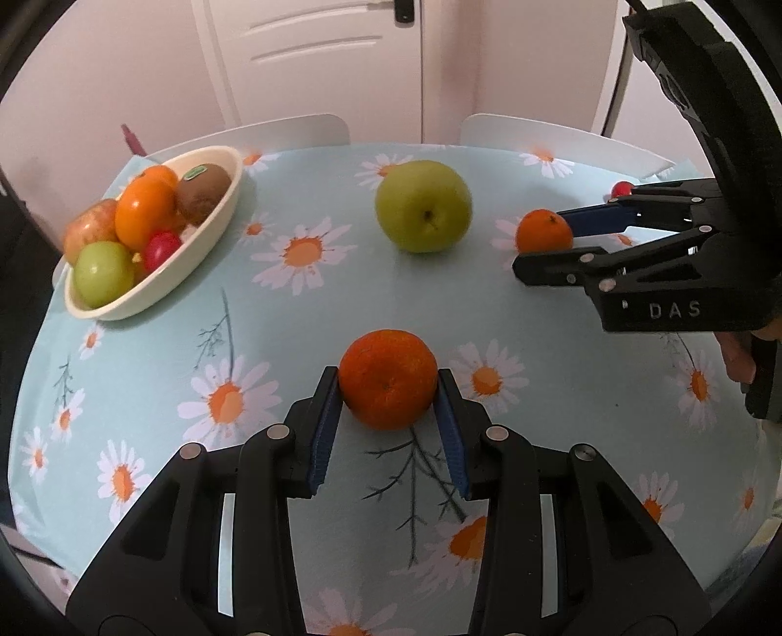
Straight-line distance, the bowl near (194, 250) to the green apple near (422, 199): 13.8 centimeters.
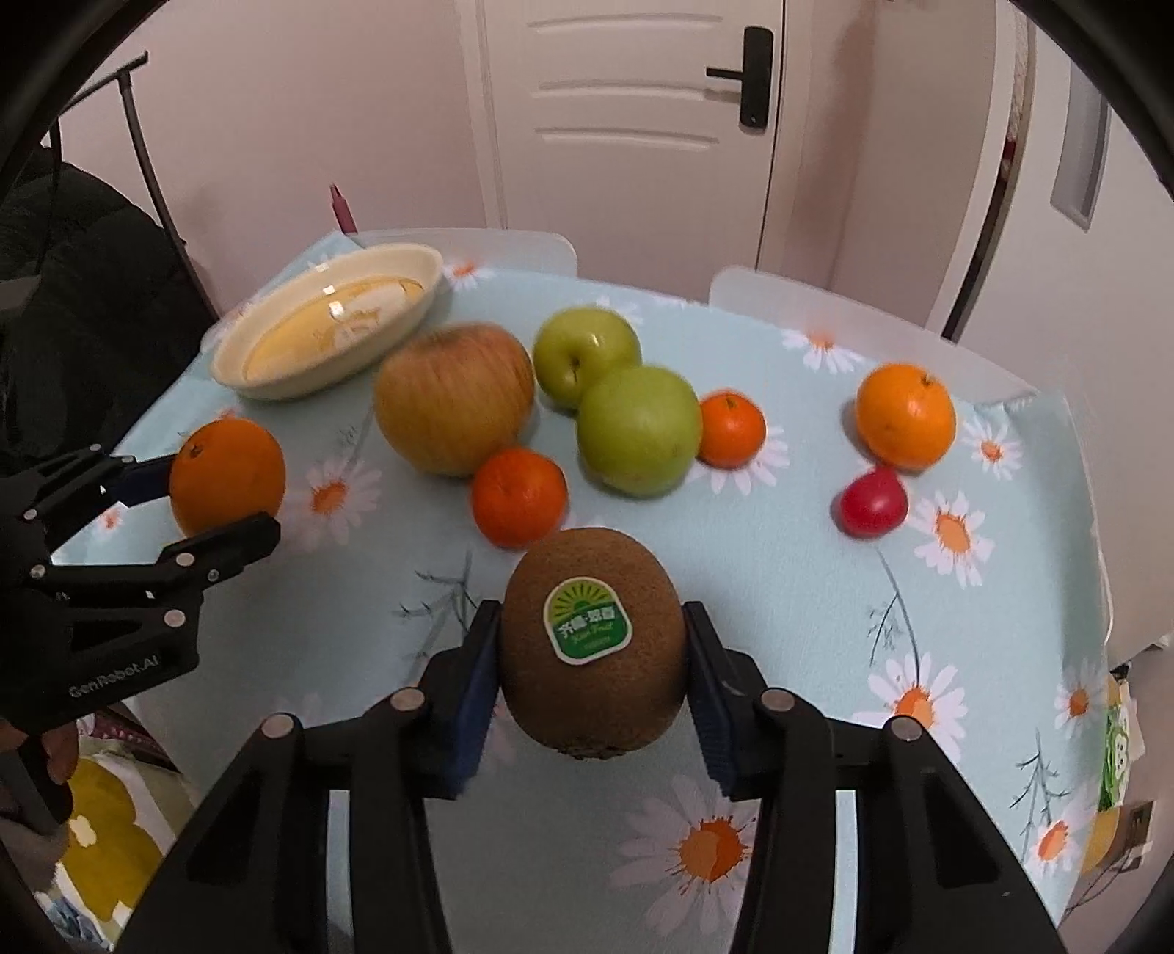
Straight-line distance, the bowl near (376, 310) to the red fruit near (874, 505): 35.9 centimeters.
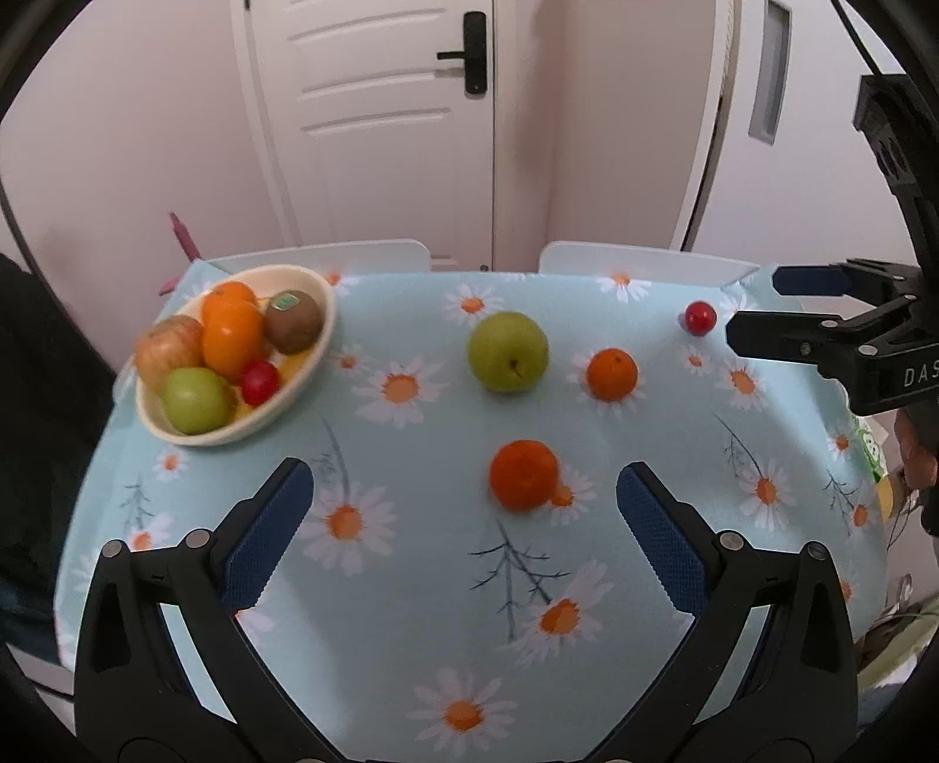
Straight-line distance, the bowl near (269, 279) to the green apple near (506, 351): 24.9 centimeters.
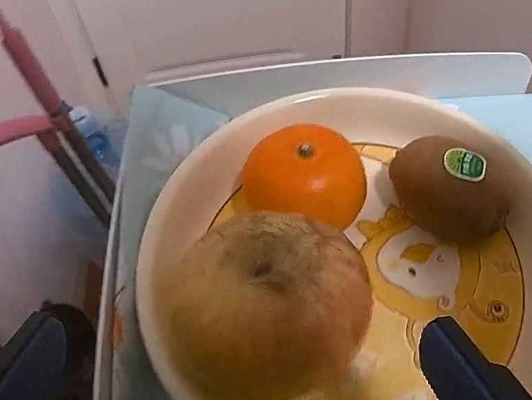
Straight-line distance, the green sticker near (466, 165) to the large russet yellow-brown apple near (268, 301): 11.7 centimeters.
